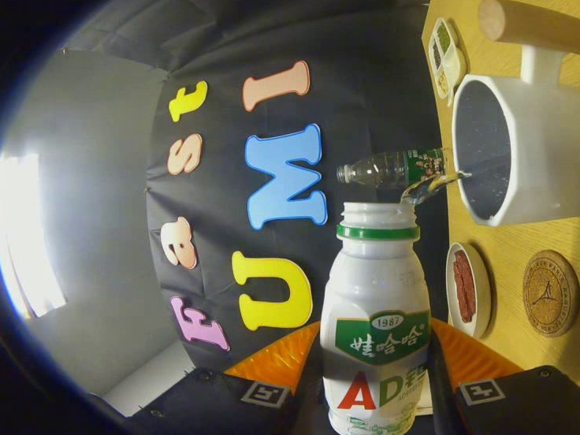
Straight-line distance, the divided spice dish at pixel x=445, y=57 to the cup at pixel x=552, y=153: 42.8 cm.
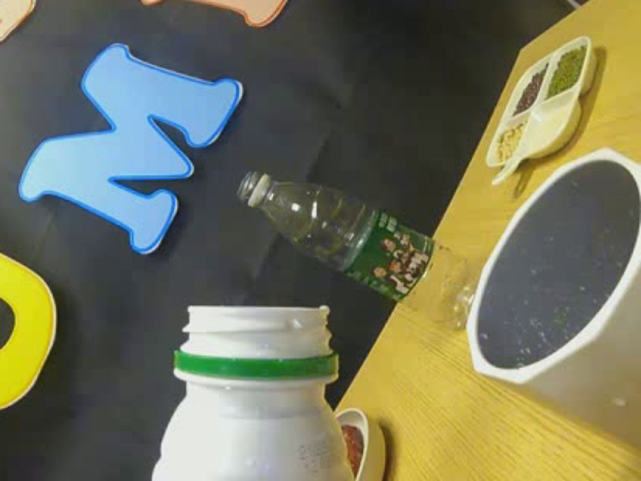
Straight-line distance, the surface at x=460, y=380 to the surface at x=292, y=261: 45.2 cm.
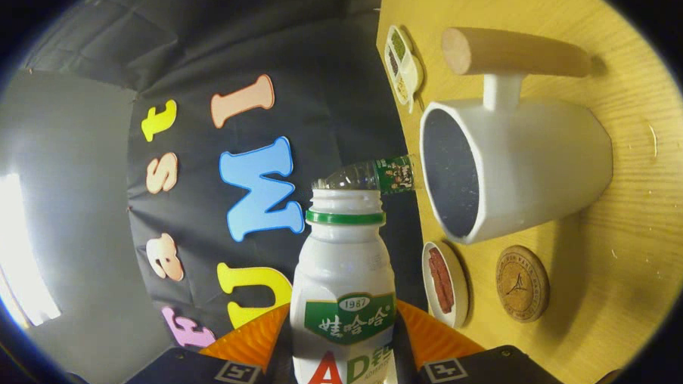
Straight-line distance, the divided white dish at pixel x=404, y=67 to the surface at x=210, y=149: 78.6 cm.
